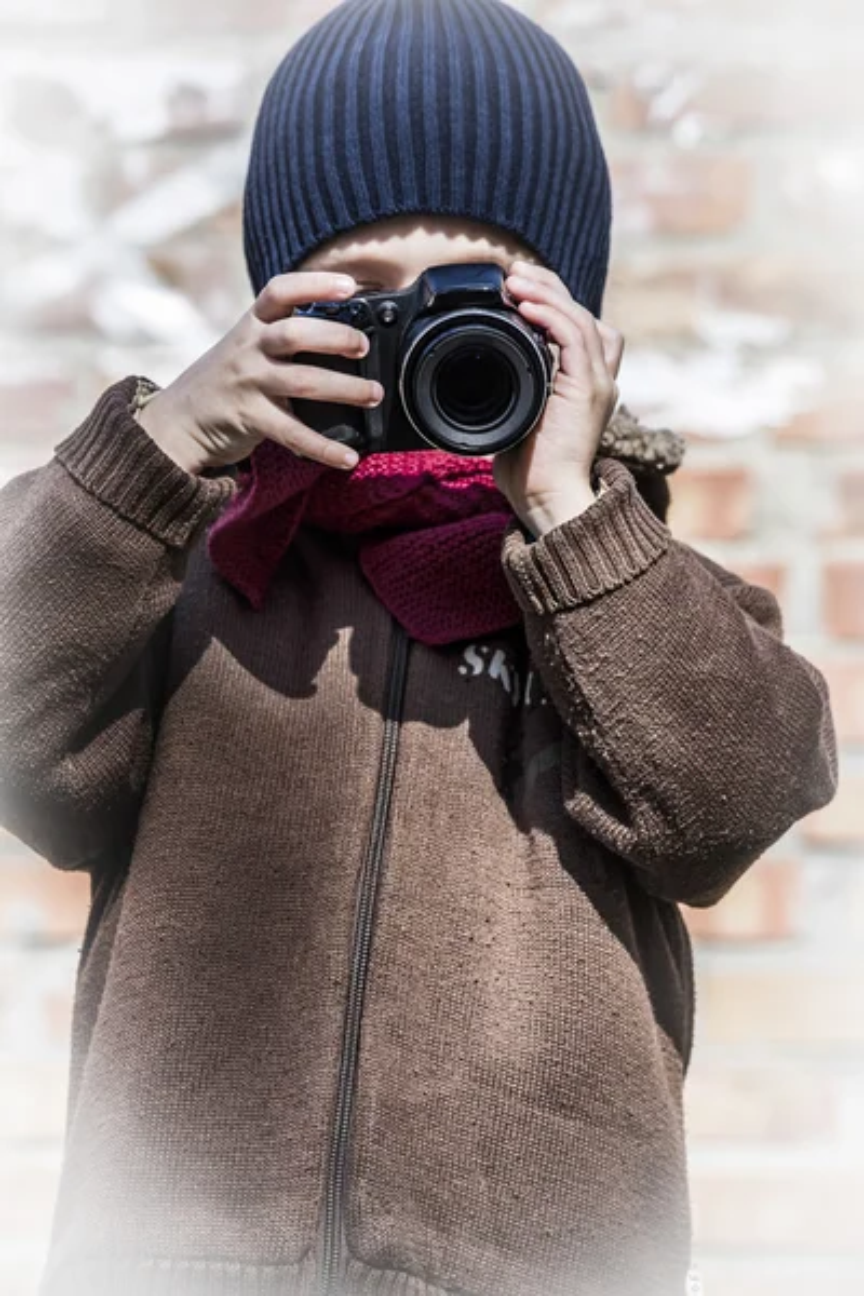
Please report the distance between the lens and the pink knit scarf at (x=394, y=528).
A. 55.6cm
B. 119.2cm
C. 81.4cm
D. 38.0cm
B

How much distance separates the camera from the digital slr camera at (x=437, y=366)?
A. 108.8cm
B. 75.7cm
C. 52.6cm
A

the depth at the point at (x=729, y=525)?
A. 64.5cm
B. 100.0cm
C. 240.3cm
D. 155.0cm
D

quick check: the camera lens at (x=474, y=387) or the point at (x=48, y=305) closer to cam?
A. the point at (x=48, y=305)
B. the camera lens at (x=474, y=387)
B

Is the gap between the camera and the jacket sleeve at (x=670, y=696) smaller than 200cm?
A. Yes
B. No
A

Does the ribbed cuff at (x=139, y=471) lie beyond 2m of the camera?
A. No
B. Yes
A

